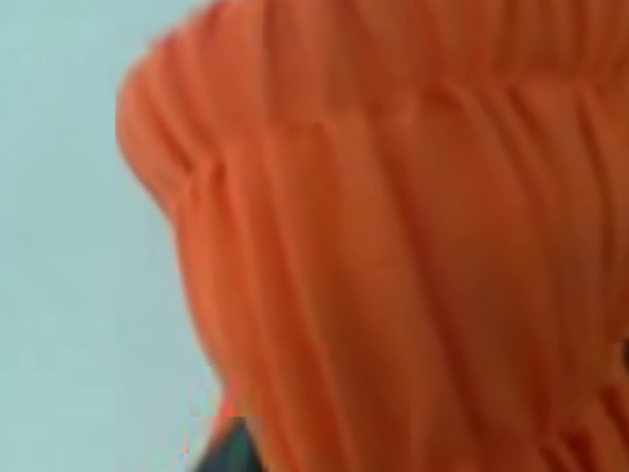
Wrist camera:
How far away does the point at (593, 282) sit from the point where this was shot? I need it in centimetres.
6.1 centimetres
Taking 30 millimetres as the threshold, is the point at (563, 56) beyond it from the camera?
yep
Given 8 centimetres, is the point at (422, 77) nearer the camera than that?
yep
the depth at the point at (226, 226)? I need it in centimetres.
6.2 centimetres
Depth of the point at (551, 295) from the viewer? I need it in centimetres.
6.0 centimetres
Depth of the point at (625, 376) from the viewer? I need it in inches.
2.5 inches
